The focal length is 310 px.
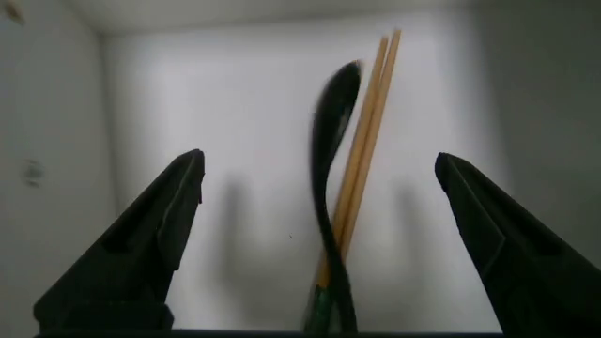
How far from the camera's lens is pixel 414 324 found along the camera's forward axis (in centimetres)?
18.5

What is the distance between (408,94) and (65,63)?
0.190m

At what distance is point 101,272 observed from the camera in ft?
0.226

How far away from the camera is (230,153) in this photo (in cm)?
18.5

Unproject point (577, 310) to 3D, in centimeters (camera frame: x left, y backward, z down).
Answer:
(-5.8, -6.4, 2.9)

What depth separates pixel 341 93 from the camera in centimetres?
18.5

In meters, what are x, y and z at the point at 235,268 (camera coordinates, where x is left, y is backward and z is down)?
(0.037, -0.178, 0.058)

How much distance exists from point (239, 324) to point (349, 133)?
0.129 m

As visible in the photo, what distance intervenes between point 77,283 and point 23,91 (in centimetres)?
9.9

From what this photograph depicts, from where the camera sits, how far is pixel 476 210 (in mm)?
96

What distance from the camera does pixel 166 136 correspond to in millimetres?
183

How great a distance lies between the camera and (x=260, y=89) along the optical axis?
7.52 inches

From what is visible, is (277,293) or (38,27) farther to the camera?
(277,293)

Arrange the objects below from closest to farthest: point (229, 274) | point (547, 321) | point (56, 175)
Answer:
point (547, 321), point (56, 175), point (229, 274)

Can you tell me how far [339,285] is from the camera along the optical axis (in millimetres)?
178

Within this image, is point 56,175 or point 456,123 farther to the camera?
point 456,123

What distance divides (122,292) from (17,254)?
7.5 centimetres

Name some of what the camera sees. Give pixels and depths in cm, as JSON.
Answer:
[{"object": "black spoon", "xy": [321, 178], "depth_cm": 18.3}]
